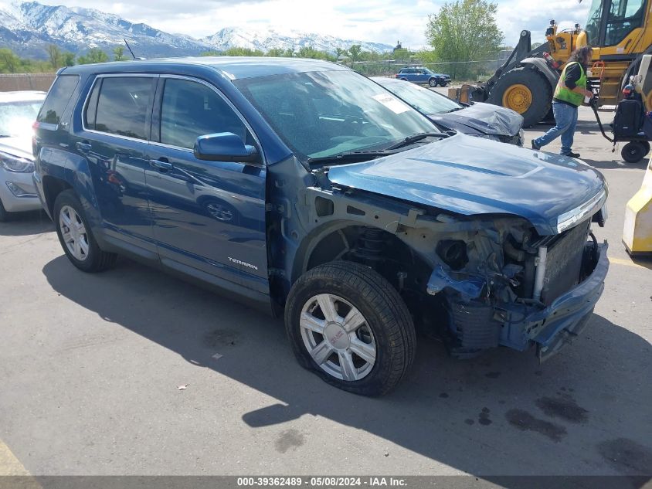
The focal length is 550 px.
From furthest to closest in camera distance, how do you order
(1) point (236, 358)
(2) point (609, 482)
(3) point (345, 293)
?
(1) point (236, 358) → (3) point (345, 293) → (2) point (609, 482)

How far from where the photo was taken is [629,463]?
270cm

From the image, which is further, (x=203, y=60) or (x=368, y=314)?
(x=203, y=60)

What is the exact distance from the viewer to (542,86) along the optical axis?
1370 cm

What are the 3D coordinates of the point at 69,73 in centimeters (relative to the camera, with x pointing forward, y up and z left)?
(518, 163, 244)

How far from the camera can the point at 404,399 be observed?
10.7ft

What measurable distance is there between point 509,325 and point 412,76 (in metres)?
39.9

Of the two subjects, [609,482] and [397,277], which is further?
[397,277]

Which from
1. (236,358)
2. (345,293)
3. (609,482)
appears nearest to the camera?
(609,482)

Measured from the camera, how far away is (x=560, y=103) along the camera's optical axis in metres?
9.15

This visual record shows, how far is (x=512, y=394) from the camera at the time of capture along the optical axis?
10.8 feet

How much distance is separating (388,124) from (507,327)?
1.82m

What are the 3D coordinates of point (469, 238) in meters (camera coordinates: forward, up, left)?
(2.87, 0.03, -0.75)

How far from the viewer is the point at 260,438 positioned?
2.99m

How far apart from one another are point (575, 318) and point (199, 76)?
2903mm

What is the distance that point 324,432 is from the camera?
9.87 ft

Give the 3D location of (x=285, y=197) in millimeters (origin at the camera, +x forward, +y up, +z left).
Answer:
(3371, 291, 250)

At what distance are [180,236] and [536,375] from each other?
2654 millimetres

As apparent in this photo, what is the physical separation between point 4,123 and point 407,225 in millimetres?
7547

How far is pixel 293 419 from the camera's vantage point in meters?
3.13

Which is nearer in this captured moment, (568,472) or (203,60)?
(568,472)

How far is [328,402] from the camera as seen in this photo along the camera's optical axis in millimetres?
3264

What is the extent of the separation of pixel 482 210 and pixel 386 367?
103cm
